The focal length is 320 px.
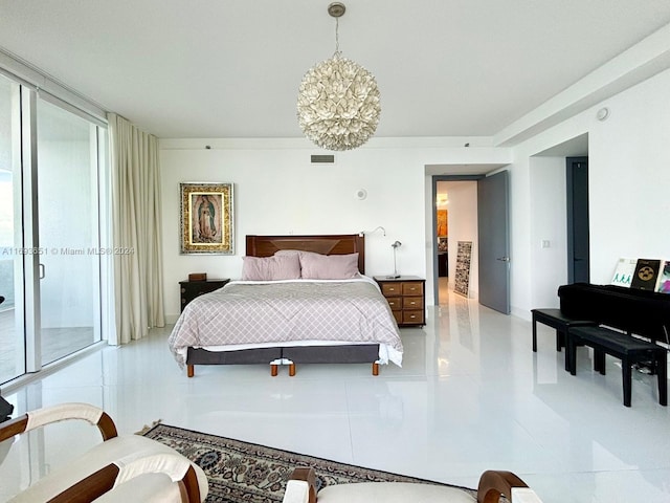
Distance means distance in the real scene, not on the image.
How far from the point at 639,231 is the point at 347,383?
10.3 feet

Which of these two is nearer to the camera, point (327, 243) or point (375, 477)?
point (375, 477)

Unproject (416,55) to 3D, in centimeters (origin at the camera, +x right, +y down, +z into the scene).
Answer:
(71, -171, 280)

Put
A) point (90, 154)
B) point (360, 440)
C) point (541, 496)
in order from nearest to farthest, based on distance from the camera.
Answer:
point (541, 496) < point (360, 440) < point (90, 154)

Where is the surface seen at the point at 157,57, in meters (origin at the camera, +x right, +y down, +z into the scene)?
(-1.54, -1.69, 2.79)

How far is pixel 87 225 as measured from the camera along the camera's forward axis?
12.7 feet

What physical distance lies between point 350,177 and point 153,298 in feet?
11.3

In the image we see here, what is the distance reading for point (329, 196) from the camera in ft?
16.6

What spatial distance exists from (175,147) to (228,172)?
2.91ft

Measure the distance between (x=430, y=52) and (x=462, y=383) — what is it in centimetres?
284

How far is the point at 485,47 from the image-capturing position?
107 inches

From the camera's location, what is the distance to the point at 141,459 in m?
0.95

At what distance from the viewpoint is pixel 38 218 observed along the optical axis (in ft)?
10.3

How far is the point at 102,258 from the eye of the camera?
13.2 ft

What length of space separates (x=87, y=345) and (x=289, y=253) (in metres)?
2.66

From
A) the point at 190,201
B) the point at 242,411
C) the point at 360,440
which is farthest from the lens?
the point at 190,201

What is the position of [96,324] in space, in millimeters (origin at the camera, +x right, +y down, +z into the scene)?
(-2963, 905, 4004)

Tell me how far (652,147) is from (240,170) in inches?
192

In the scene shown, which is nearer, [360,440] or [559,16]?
[360,440]

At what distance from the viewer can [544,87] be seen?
346 centimetres

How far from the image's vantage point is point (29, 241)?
10.00 feet

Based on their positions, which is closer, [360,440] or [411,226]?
[360,440]

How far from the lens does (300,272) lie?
4.35 m
